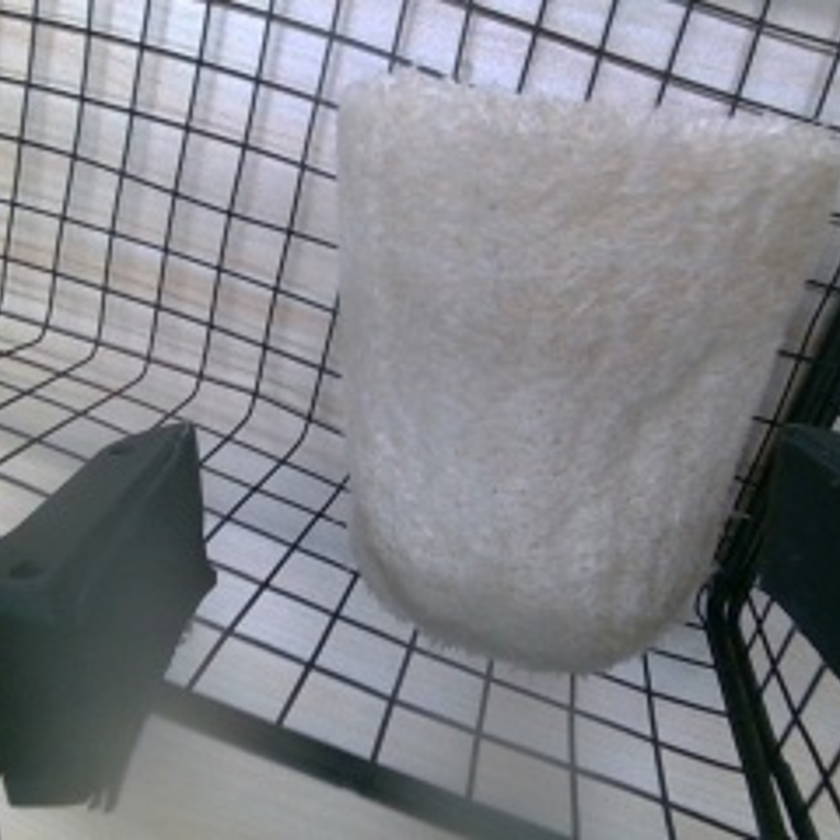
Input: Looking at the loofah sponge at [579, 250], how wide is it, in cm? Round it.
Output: around 5 centimeters
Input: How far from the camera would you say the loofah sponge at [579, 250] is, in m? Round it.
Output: around 0.07 meters
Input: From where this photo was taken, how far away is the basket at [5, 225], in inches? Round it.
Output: around 7 inches
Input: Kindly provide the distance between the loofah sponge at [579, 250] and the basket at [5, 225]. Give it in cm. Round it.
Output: around 15 centimeters
